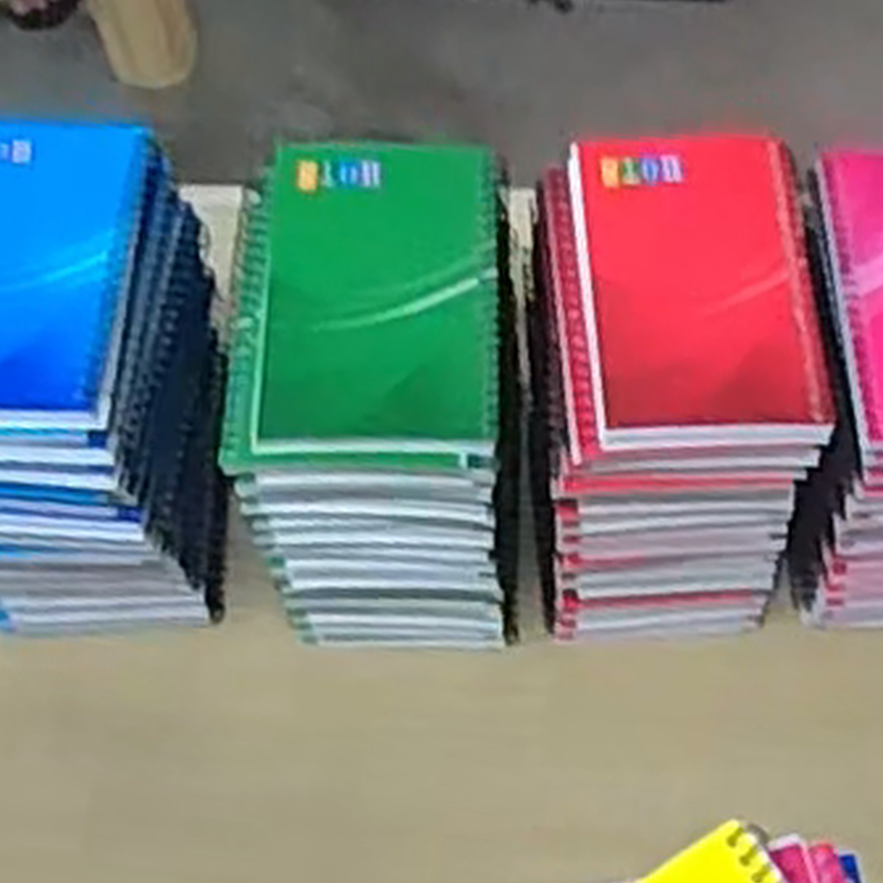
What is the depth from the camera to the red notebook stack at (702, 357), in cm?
61.2
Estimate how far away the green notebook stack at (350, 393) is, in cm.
60.8
